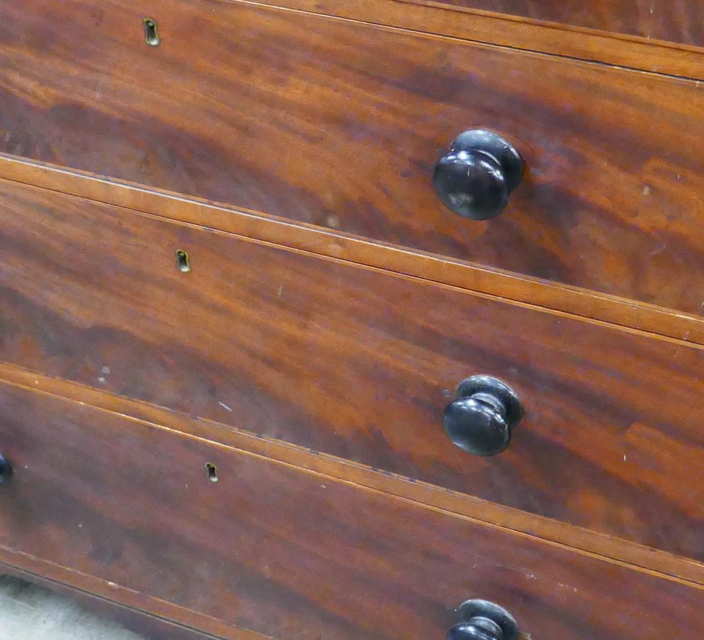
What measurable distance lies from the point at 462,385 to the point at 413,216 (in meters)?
0.14

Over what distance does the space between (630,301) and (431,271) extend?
5.3 inches

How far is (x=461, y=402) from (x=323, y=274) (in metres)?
0.13

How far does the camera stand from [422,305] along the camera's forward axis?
42.2 inches

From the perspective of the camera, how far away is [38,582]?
4.85 ft

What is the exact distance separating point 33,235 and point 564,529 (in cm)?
45

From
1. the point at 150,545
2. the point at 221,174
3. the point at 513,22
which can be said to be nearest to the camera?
the point at 513,22

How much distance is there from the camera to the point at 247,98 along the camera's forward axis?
1.03m

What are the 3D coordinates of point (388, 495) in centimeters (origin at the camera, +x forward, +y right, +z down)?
(120, 3, 13)

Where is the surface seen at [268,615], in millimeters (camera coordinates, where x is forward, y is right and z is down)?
(1353, -71, 248)

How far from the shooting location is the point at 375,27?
95 centimetres

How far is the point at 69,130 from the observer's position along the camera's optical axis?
43.8 inches

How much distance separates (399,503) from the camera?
1.20 meters

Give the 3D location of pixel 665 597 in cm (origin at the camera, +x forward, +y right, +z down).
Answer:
(114, 22, 19)

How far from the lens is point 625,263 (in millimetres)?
981

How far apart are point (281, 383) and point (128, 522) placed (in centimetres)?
26

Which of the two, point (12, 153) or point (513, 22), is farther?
point (12, 153)

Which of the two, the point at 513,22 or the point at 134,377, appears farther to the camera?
the point at 134,377

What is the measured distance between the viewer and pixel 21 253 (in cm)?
121

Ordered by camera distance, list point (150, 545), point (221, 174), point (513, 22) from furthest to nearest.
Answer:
point (150, 545) > point (221, 174) > point (513, 22)

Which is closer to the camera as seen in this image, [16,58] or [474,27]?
[474,27]

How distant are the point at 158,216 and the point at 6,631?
0.62 m

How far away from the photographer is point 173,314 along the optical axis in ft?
3.88
